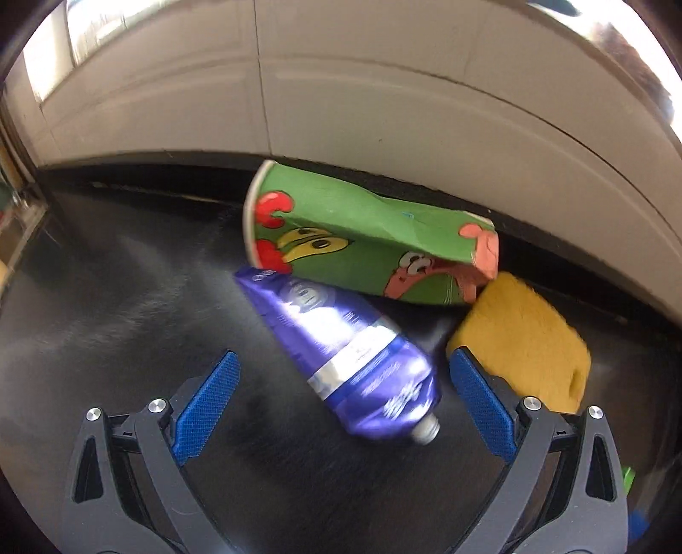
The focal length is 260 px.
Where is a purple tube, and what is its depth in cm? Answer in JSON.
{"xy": [377, 382], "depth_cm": 12.1}
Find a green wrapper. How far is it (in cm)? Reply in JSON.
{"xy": [309, 226], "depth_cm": 12.4}
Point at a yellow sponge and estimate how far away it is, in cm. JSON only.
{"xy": [522, 341], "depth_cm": 12.2}
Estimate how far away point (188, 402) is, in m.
0.071
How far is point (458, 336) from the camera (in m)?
0.127
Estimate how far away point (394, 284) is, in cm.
14.6
